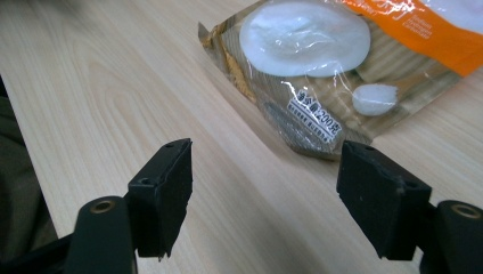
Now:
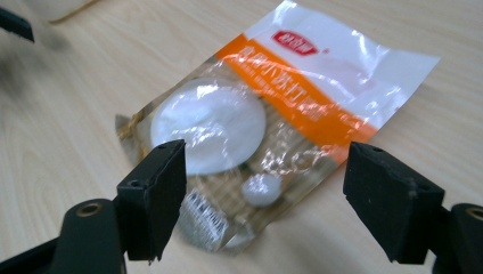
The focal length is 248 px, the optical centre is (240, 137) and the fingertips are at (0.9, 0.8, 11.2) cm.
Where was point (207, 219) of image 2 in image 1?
[319, 119]
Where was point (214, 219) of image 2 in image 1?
[327, 120]
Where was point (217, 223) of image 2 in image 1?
[329, 124]
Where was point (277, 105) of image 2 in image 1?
[380, 22]
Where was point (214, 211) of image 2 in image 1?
[326, 113]
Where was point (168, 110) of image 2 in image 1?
[258, 19]
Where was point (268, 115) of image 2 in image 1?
[371, 31]
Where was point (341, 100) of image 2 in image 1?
[454, 20]
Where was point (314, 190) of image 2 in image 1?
[426, 107]
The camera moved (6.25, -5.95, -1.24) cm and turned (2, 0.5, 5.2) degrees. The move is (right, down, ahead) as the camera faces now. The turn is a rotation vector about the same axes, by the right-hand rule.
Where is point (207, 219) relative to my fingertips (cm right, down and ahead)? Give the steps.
Same point in image 1: (319, 119)
Lens distortion: small
Without the rotation = (319, 119) rotated by (-2, -0.5, -5.2) degrees = (315, 121)
Parallax in x = 315 − 207 = 108 px
Pixels from centre = 315 − 240 = 75 px
Depth = (focal length × move right − pixels from centre × move ahead) ÷ parallax = (248 × 6.25 − 75 × (-1.24)) ÷ 108 = (1550 − (-93)) ÷ 108 = 1643 ÷ 108 = 15.2 cm
Right of the camera = (x − centre x) × depth ÷ focal length = (207 − 240) × 15.2 ÷ 248 = -2.0 cm
Down from the camera = (y − centre y) × depth ÷ focal length = (219 − 137) × 15.2 ÷ 248 = 5.0 cm
Offset = (right, down, depth) − fingertips = (-2.0, 5.0, 15.2) − (0.9, 0.8, 11.2) = (-2.9, 4.2, 4.0) cm
Between the fingers? no
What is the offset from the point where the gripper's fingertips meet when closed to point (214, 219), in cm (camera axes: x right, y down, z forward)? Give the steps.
Same point in image 1: (327, 120)
Lens distortion: small
Without the rotation = (327, 120) rotated by (-2, -0.5, -5.2) degrees = (323, 121)
Parallax in x = 323 − 214 = 109 px
Pixels from centre = 323 − 240 = 83 px
Depth = (focal length × move right − pixels from centre × move ahead) ÷ parallax = (248 × 6.25 − 83 × (-1.24)) ÷ 109 = (1550 − (-102.92)) ÷ 109 = 1652.92 ÷ 109 = 15.2 cm
Right of the camera = (x − centre x) × depth ÷ focal length = (214 − 240) × 15.2 ÷ 248 = -1.6 cm
Down from the camera = (y − centre y) × depth ÷ focal length = (219 − 137) × 15.2 ÷ 248 = 5.0 cm
Offset = (right, down, depth) − fingertips = (-1.6, 5.0, 15.2) − (0.9, 0.8, 11.2) = (-2.5, 4.2, 4.0) cm
Between the fingers? no
